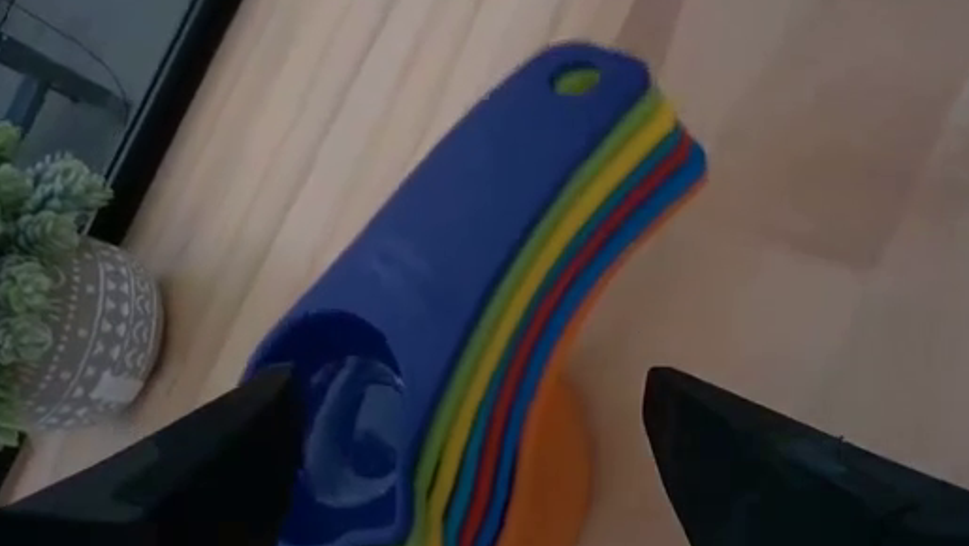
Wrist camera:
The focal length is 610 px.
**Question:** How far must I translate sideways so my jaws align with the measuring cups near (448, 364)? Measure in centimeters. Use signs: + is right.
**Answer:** -0.7

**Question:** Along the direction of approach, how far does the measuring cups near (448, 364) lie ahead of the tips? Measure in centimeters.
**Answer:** 0.7

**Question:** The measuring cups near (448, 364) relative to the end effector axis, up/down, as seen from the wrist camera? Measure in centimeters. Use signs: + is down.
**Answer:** -0.4

